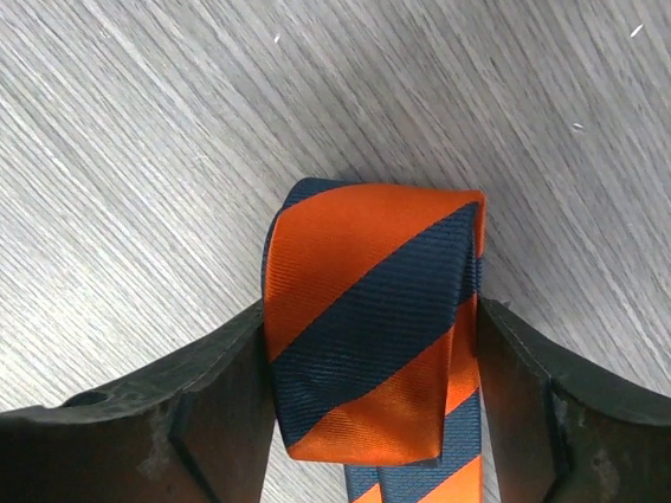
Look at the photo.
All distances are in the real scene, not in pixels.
dist the spot at pixel x=179, y=88 to the spot at pixel x=574, y=446:
0.120 m.
point-to-point distance the spot at pixel x=382, y=114–the spot at pixel x=521, y=308:
0.069 m.
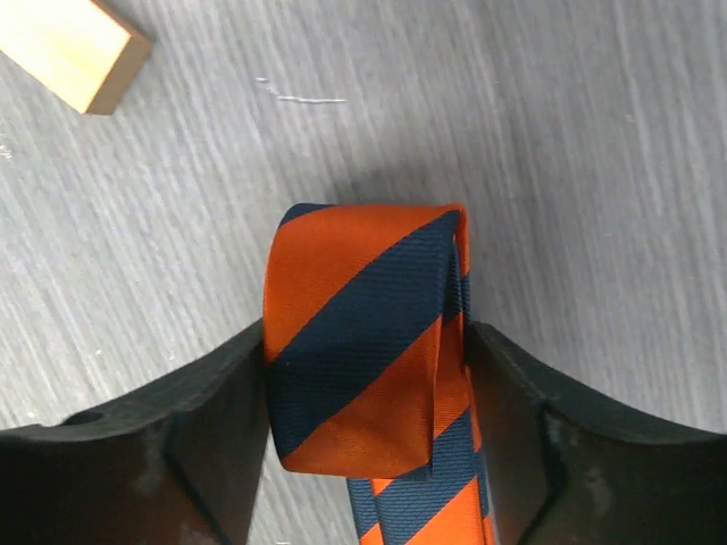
dist the spot at pixel x=333, y=460 to the spot at pixel x=138, y=350:
0.086 m.
point-to-point distance the spot at pixel x=323, y=363–the spot at pixel x=678, y=92:
0.115 m.
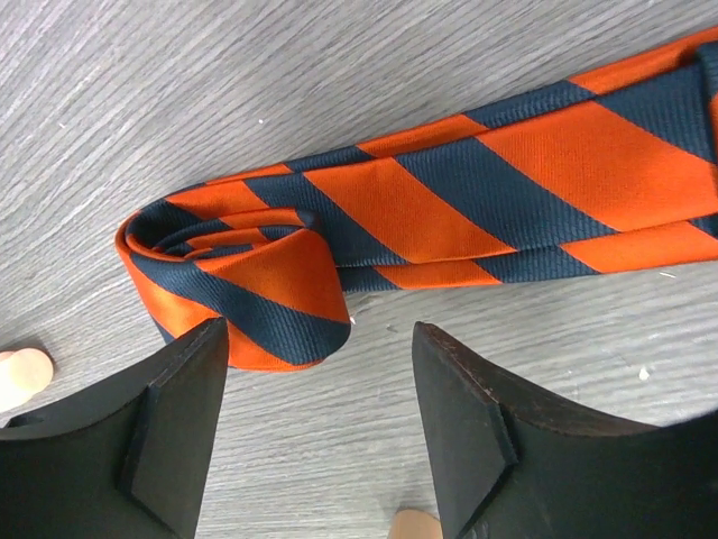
dist the spot at pixel x=301, y=383 to the spot at pixel x=54, y=430:
0.145 m.
point-to-point distance the spot at pixel x=405, y=312–the spot at pixel x=19, y=274:
0.209 m.
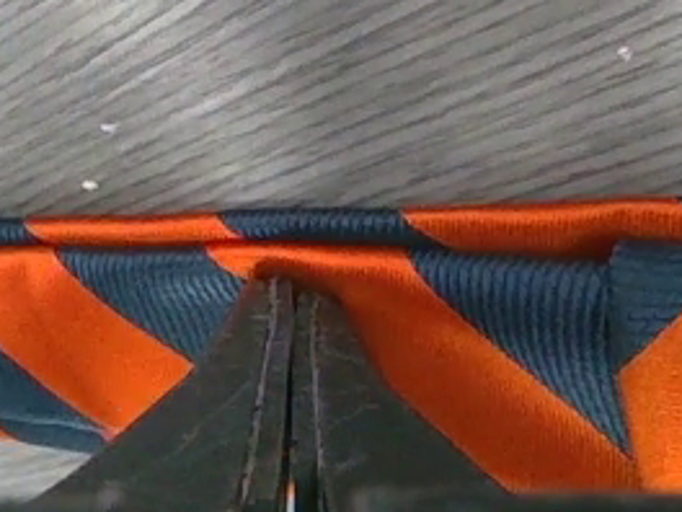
dist the spot at pixel x=267, y=226 to the spot at pixel x=91, y=86:
0.030 m.
point-to-point distance the spot at pixel x=347, y=71–the spot at pixel x=184, y=259:
0.040 m.
